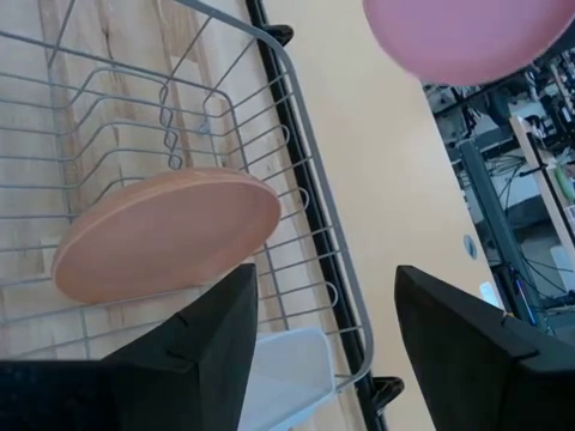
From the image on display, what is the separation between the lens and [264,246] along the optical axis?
512 millimetres

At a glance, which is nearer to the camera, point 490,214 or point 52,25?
point 52,25

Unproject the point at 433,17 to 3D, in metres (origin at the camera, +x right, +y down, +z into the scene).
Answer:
(0.139, -0.189, 0.367)

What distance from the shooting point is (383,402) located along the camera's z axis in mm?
525

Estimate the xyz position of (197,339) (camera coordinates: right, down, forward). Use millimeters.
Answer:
(-15, 21, 64)

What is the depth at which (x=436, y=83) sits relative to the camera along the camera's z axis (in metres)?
0.376

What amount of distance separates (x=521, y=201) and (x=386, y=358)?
7.216 feet

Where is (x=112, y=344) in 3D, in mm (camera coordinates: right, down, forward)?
(-155, 114, 342)

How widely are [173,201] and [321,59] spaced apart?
66.6 centimetres

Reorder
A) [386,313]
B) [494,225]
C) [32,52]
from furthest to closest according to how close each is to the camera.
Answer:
[494,225] > [386,313] > [32,52]

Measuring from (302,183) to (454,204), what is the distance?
2.245 feet

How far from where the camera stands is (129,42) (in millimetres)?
474

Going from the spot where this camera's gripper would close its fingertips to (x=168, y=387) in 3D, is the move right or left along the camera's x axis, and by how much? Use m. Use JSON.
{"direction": "left", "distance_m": 0.026}

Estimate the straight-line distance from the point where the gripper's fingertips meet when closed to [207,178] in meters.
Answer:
0.168

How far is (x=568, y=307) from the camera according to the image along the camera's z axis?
2.135 metres

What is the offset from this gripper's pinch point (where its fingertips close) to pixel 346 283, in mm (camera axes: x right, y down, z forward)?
(77, 82, 472)

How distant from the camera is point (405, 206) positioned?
0.883 metres

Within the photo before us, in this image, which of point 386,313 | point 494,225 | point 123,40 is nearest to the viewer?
point 123,40

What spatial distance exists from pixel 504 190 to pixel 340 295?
2339 millimetres

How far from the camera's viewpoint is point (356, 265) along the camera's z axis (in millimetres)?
668

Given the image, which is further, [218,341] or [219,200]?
[219,200]

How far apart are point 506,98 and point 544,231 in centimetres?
97.4

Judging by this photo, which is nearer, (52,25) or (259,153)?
(52,25)

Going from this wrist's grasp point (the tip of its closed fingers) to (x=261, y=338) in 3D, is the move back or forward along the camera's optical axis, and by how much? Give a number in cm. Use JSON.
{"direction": "forward", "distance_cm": 18.8}

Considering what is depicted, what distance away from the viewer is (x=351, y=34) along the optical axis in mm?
1003

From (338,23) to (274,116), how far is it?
1.591 ft

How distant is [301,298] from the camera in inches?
20.76
